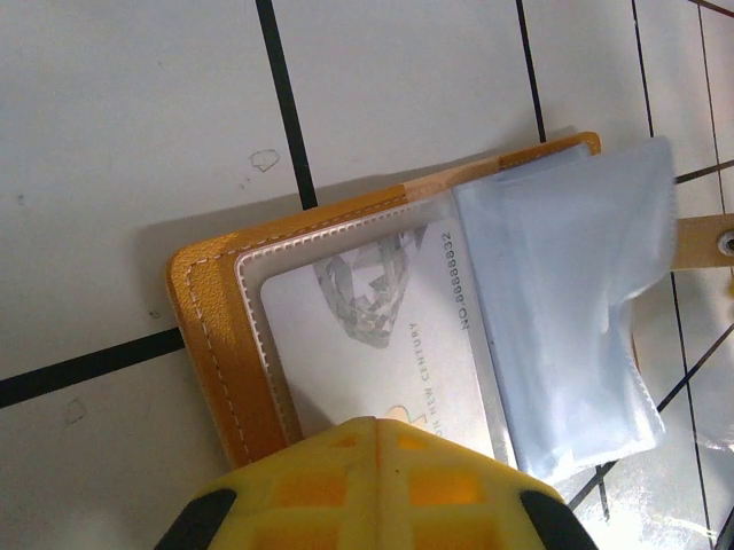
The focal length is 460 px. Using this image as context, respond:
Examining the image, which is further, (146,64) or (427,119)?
(427,119)

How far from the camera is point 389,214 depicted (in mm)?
102

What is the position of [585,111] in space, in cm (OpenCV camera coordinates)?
(8.7, -6.6, 17.8)

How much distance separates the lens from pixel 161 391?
0.079 m

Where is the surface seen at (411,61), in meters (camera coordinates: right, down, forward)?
(0.012, -0.057, 0.120)

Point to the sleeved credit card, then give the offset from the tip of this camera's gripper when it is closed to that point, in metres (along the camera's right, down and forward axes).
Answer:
(379,332), offset (0.002, -0.022, 0.005)

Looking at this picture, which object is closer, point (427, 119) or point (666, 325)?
point (427, 119)

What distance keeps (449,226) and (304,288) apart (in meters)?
0.041

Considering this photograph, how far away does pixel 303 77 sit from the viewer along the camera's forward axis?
0.326ft

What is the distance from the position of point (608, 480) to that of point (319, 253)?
6.24 inches

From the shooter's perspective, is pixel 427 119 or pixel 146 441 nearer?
pixel 146 441

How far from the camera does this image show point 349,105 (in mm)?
107

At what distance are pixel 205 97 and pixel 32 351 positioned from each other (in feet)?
0.173

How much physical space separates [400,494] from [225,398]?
3.6cm

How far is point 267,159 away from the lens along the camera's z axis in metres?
0.093

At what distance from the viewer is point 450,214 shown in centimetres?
11.1

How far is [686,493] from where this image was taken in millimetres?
225

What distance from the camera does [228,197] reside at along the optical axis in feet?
0.289
